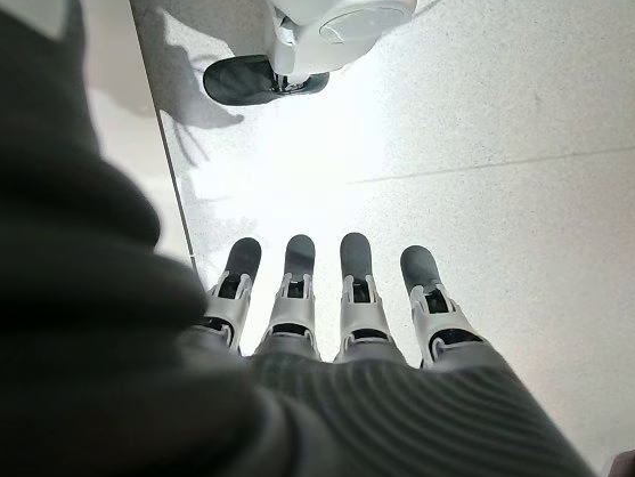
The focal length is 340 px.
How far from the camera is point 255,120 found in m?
0.500

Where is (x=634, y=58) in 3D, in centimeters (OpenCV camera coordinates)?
(49.6, -28.1, 55.1)

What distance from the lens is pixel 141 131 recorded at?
36.1 centimetres

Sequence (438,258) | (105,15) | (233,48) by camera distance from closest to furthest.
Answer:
(105,15), (233,48), (438,258)

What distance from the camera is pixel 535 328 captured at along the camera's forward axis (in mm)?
694

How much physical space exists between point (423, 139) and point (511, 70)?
0.524 feet

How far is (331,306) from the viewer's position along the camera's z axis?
0.613 meters

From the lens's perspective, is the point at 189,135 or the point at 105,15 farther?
the point at 189,135

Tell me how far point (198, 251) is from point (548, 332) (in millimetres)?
700

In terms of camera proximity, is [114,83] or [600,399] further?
[600,399]

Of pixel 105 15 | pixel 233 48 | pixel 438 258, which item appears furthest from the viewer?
pixel 438 258

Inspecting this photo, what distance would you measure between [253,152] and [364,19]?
298 millimetres

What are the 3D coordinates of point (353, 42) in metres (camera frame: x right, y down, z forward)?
(0.030, -0.162, 0.287)

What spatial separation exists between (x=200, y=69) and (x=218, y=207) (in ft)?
0.641

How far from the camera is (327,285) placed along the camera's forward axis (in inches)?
23.60

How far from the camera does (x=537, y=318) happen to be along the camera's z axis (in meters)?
0.688

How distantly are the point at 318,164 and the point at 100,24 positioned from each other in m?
0.317

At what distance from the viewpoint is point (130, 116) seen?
33.8 centimetres

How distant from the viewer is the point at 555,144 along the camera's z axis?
58.1 cm

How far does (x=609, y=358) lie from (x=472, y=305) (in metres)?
0.372

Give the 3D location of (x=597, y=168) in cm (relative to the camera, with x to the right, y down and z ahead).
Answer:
(47.7, -11.9, 60.4)

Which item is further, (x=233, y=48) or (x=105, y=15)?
(x=233, y=48)

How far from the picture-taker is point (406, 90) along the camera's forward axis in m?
0.520
